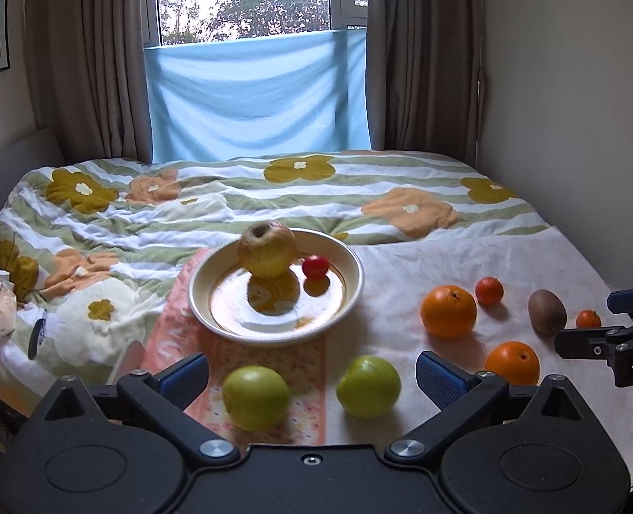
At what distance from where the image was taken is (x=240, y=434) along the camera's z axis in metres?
0.239

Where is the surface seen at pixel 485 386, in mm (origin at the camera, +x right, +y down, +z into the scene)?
(53, 39, 84)

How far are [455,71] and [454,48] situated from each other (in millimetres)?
122

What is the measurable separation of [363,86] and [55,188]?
1465 mm

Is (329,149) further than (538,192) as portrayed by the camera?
Yes

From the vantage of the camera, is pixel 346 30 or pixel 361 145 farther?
pixel 361 145

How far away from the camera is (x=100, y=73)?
1074mm

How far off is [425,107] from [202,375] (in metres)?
1.613

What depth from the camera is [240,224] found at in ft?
2.997

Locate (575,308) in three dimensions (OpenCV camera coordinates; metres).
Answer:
(0.361, 0.062, 0.339)

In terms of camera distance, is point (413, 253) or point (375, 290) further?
point (413, 253)

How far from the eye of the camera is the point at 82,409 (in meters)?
0.065

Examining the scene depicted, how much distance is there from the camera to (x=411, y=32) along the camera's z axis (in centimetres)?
118.0

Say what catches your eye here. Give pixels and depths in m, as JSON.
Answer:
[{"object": "cream plate", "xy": [354, 293], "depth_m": 0.340}, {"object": "yellowish apple", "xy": [267, 249], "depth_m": 0.364}, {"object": "pink patterned cloth", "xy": [176, 340], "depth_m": 0.321}, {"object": "small red fruit", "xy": [316, 266], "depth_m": 0.386}]

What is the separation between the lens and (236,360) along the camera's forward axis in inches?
12.05

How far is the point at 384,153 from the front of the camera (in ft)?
4.283

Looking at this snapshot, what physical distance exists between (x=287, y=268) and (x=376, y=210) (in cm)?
61.9

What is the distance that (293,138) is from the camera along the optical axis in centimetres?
159.1
